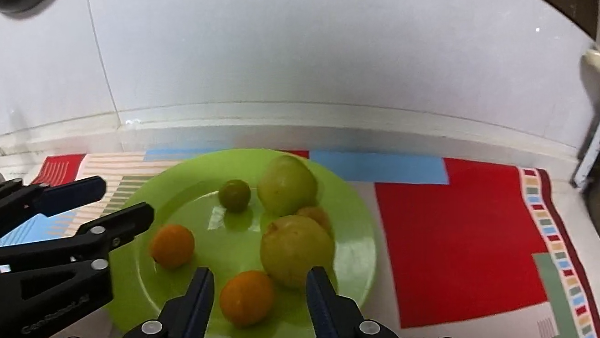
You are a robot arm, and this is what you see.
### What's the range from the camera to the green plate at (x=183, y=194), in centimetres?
around 26 centimetres

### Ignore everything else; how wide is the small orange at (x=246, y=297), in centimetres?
around 3 centimetres

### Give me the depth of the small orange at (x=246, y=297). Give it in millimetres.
around 159 millimetres

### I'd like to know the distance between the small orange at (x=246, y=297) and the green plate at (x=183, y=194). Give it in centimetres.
around 13 centimetres

